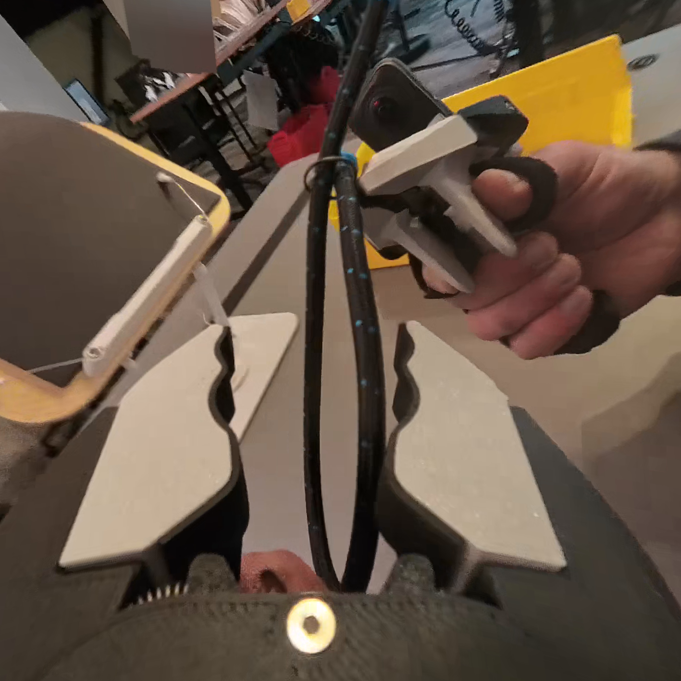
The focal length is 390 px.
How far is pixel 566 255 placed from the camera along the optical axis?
189 mm

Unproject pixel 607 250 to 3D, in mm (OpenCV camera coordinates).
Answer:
(135, -45, 212)

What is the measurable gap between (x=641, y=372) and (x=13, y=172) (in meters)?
0.63

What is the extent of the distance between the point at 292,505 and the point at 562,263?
0.953ft

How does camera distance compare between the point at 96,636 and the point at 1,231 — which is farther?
the point at 1,231

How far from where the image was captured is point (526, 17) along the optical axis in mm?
1514

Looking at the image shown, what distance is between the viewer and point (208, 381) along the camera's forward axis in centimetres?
9.5

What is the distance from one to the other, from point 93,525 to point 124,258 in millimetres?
400

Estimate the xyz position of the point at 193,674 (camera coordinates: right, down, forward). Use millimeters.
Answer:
(-17, 39, 42)

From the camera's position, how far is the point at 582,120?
492 millimetres

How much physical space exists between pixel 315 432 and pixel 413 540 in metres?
0.07

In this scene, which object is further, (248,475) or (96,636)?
(248,475)

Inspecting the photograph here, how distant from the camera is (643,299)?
0.22 meters

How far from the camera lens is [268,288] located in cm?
62.7

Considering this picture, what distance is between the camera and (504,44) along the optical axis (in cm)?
256.3

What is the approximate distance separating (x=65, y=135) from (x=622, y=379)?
625 millimetres

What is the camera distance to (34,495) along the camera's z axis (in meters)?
0.06

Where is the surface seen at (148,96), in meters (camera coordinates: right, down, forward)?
(-1.199, -1.489, 2.377)

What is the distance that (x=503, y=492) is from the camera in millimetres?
71
